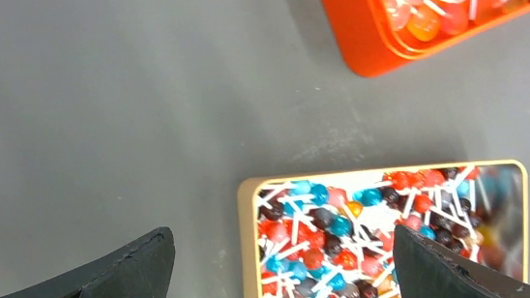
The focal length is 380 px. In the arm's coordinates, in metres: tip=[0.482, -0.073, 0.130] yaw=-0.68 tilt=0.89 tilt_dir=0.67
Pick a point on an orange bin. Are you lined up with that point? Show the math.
Orange bin: pixel (374, 50)
Spot straight below the gripper: (253, 221)
Gap right in the picture ≈ 0.076 m
Gap up in the picture ≈ 0.103 m
Picture right, in the arm's axes = (cos(yaw), sin(yaw)) = (cos(-0.68), sin(-0.68)) = (0.778, -0.629)
Picture up, in the arm's axes = (-sin(yaw), cos(yaw)) = (0.629, 0.778)
Move = gap right × picture right + gap up × picture up = 0.076 × (0.778, -0.629) + 0.103 × (0.629, 0.778) = (0.124, 0.032) m
New position = tip + move = (0.482, -0.073) + (0.124, 0.032) = (0.606, -0.041) m
Length of the move = √(0.124² + 0.032²) = 0.128 m
Lined up (within 0.02 m)? 0.128 ≥ 0.02, so no
